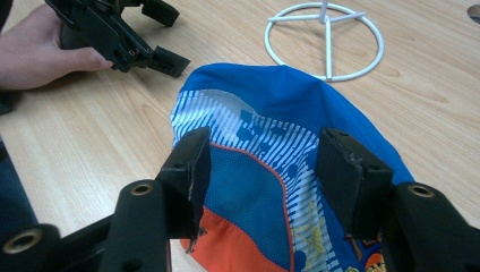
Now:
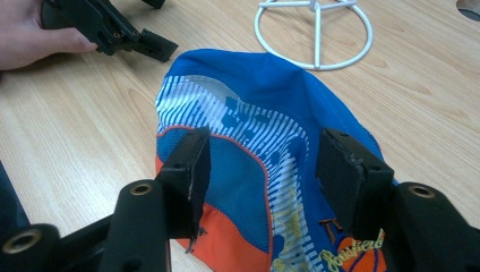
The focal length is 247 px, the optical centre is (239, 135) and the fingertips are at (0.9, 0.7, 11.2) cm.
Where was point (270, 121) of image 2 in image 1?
[286, 133]
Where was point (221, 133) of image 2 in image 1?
[236, 146]
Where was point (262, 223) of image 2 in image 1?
[281, 239]
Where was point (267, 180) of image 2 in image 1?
[285, 194]
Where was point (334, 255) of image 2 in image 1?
out of view
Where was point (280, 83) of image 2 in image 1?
[296, 94]
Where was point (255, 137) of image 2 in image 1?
[271, 150]
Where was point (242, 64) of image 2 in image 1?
[257, 76]
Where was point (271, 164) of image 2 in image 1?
[288, 177]
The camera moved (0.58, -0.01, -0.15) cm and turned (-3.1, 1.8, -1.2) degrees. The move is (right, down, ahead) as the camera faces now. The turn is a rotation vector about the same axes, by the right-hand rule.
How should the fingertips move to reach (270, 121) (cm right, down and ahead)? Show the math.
Match in image 1: (286, 133)
Lens distortion: small
Corrected for the turn = (286, 133) rotated by (3.1, -1.8, 1.2) degrees = (278, 121)
Disparity in x = 278 − 270 = 8 px, too small to triangulate
Estimated depth ≈ 17.8 cm
Right of the camera = (x − centre x) × depth / focal length = (270 − 239) × 17.8 / 247 = 2.2 cm
Down from the camera = (y − centre y) × depth / focal length = (121 − 135) × 17.8 / 247 = -1.0 cm
From the fingertips = (right, down, depth) − fingertips = (2.2, -1.0, 17.8) − (0.9, 0.7, 11.2) = (1.3, -1.7, 6.6) cm
Between the fingers? no
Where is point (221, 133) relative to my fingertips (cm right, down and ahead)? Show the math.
Match in image 1: (236, 146)
Lens distortion: small
Corrected for the turn = (236, 146) rotated by (3.1, -1.8, 1.2) degrees = (228, 132)
Disparity in x = 228 − 221 = 7 px, too small to triangulate
Estimated depth ≈ 18.9 cm
Right of the camera = (x − centre x) × depth / focal length = (221 − 239) × 18.9 / 247 = -1.4 cm
Down from the camera = (y − centre y) × depth / focal length = (133 − 135) × 18.9 / 247 = -0.2 cm
From the fingertips = (right, down, depth) − fingertips = (-1.4, -0.2, 18.9) − (0.9, 0.7, 11.2) = (-2.3, -0.9, 7.7) cm
Between the fingers? no
